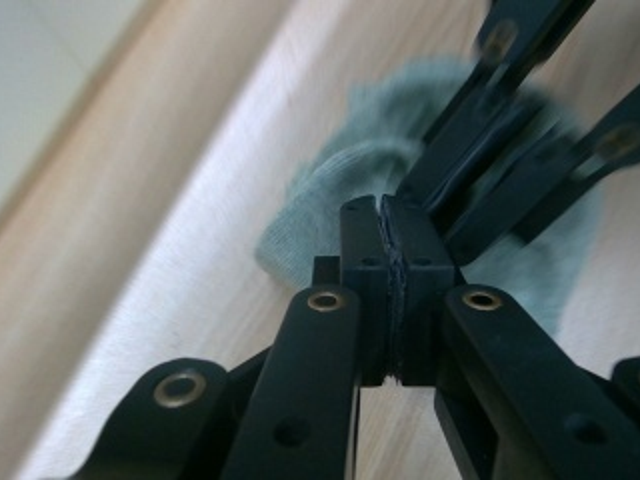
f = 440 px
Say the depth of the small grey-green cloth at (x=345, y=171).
In camera coordinates, the small grey-green cloth at (x=345, y=171) has a depth of 0.107 metres.
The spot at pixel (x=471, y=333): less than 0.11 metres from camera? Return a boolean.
true
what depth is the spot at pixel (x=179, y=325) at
The distance between the lens and the spot at pixel (x=179, y=325) is 0.125 metres.
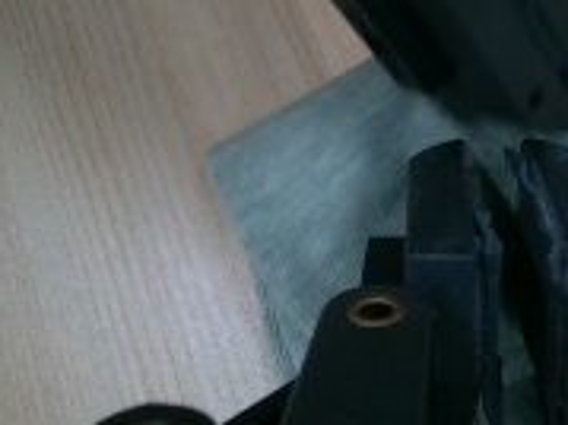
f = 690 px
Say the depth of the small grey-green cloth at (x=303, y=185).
In camera coordinates, the small grey-green cloth at (x=303, y=185) has a depth of 0.121 metres.
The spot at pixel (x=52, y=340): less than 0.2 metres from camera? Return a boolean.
true
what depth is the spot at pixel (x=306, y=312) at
The distance between the lens and the spot at pixel (x=306, y=312) is 0.110 metres.
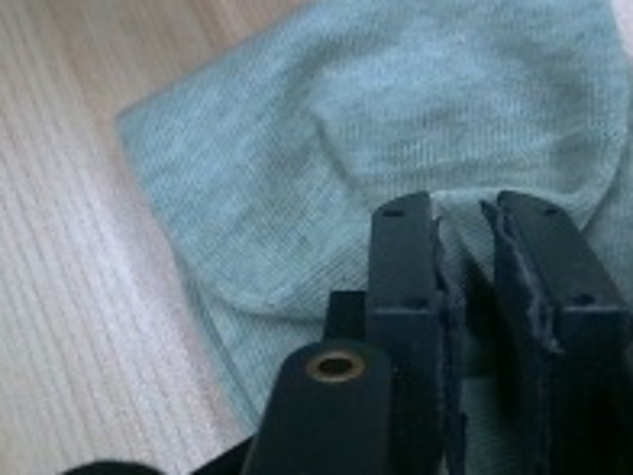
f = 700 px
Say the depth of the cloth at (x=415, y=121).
In camera coordinates, the cloth at (x=415, y=121) has a depth of 0.094 metres.
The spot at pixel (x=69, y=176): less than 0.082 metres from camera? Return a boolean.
false
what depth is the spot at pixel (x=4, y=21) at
The distance between the lens and the spot at pixel (x=4, y=21) is 0.148 metres.
